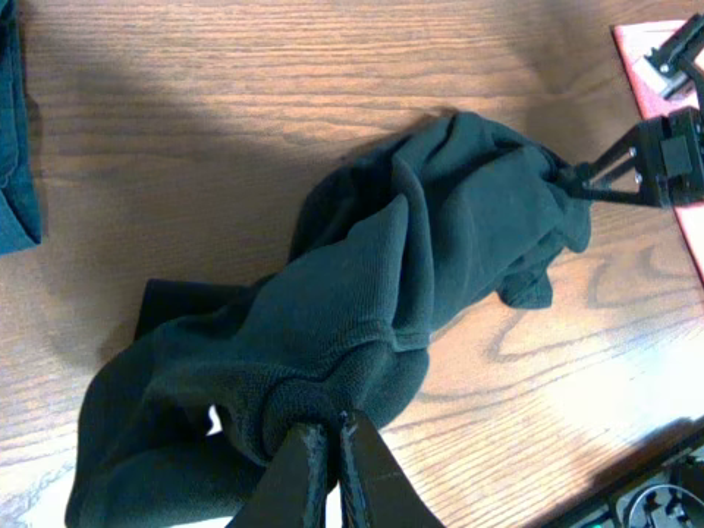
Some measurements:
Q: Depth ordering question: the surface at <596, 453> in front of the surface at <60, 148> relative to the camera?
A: No.
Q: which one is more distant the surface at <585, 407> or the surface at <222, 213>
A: The surface at <585, 407>.
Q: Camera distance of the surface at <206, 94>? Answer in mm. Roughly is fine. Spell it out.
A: Three hundred eighty-three millimetres.
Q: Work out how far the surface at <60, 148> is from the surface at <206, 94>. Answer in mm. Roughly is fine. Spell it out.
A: One hundred seventeen millimetres.
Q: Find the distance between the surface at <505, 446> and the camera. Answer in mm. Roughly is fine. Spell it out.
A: Four hundred thirty-eight millimetres.
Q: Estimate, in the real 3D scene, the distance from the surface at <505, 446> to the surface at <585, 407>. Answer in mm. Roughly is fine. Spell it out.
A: One hundred six millimetres.
